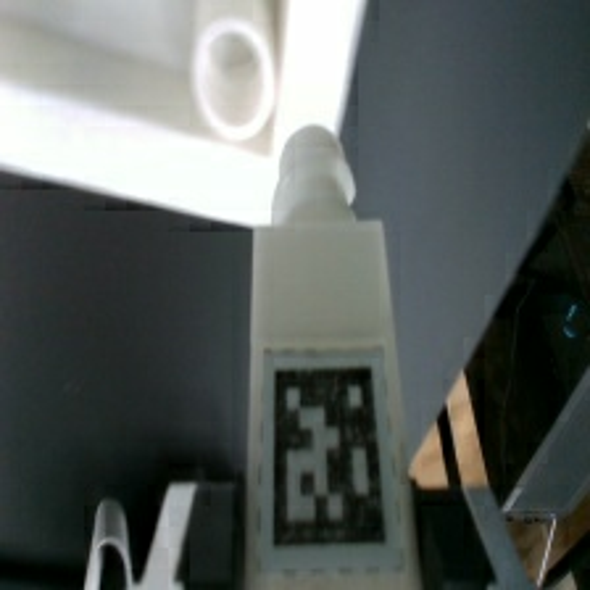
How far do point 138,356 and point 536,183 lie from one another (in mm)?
254

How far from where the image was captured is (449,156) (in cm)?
22.6

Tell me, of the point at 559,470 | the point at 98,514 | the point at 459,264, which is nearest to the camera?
the point at 459,264

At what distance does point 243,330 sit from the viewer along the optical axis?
27.5 cm

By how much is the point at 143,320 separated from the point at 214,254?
2.25 inches

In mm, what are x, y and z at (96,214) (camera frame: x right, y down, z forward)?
(-110, -23, 226)

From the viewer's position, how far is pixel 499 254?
0.263 meters

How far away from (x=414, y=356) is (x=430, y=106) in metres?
0.122

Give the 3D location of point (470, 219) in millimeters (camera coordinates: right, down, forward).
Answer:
(101, -23, 247)

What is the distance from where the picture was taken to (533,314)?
1.146 meters

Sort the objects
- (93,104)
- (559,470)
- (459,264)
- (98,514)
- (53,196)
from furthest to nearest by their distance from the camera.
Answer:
(559,470) → (98,514) → (459,264) → (53,196) → (93,104)

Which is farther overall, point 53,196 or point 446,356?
point 446,356

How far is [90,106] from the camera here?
0.166 metres

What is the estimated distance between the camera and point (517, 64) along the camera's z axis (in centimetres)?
20.5

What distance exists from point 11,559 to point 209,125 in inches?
14.55

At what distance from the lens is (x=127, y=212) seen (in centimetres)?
22.7

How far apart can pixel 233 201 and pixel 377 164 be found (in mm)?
82

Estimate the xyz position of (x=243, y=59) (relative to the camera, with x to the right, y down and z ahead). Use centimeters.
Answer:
(-2.5, -5.9, 18.9)

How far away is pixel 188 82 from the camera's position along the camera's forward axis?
188 millimetres

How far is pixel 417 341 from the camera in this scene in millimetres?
294

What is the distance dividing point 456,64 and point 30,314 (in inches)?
10.07

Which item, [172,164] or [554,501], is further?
[554,501]

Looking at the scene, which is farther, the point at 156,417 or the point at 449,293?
the point at 156,417
